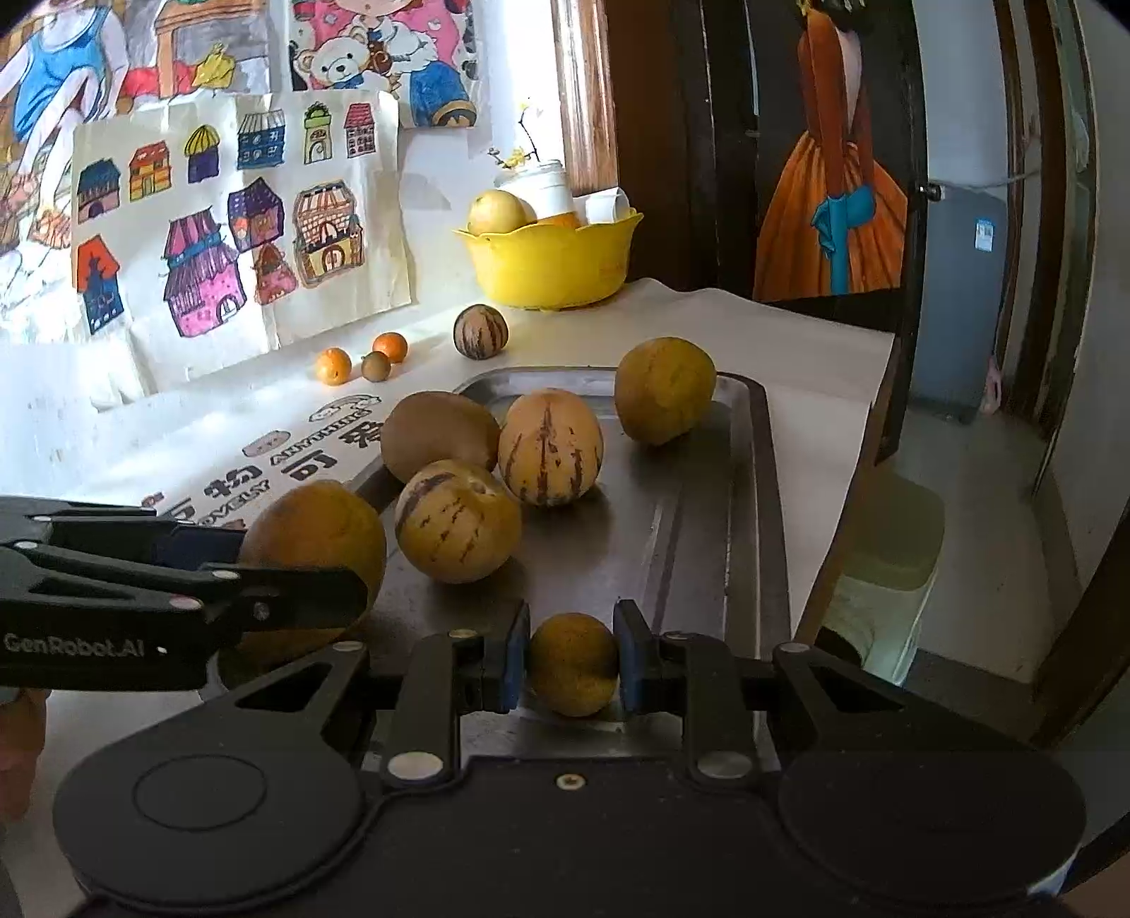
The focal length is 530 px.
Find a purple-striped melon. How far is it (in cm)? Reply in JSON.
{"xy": [551, 444], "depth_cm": 21.9}
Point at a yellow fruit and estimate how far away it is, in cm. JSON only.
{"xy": [664, 380], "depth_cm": 25.9}
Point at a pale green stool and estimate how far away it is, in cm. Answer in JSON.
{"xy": [884, 585], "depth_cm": 53.7}
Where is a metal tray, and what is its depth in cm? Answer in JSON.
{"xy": [680, 530], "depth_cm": 21.7}
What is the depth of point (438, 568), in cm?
18.1
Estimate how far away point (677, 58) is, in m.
0.579
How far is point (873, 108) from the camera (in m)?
0.782
